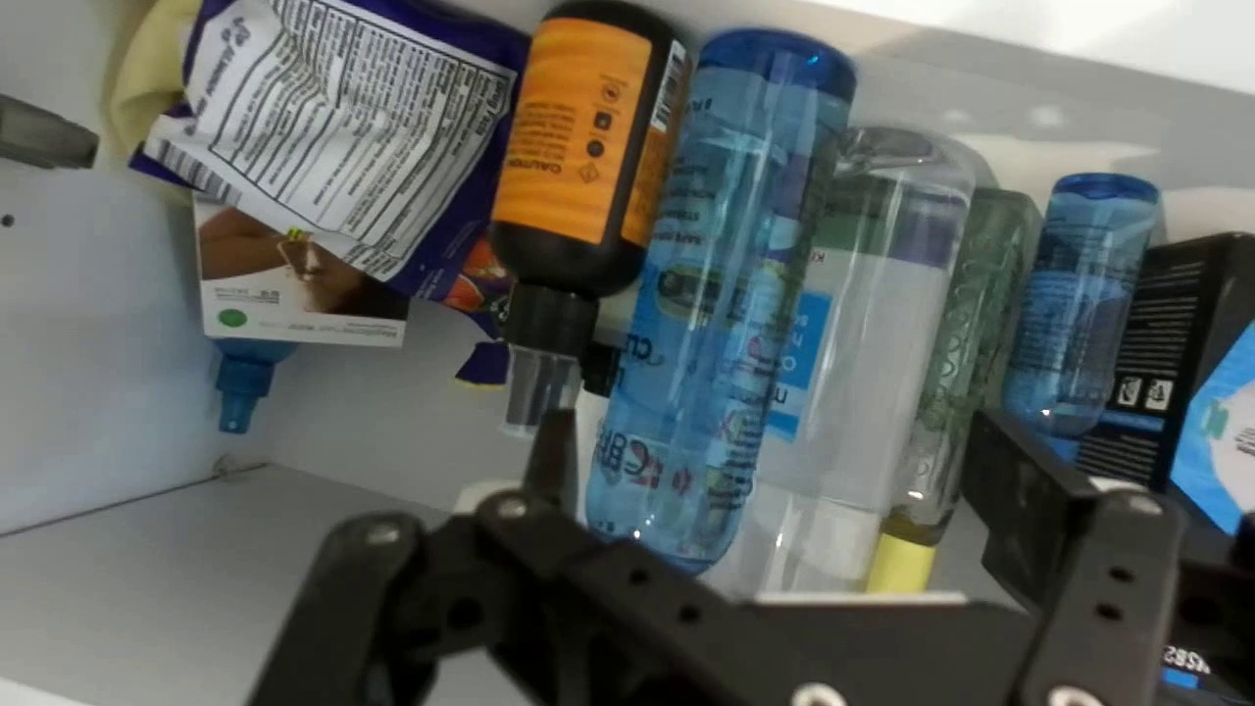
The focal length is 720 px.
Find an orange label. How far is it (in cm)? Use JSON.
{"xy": [590, 57], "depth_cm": 19.4}
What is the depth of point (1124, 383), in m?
0.281
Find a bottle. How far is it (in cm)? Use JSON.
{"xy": [594, 130], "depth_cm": 19.4}
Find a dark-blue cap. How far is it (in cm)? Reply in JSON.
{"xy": [778, 55], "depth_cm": 19.4}
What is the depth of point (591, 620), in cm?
9.0
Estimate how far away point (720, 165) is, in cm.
19.6
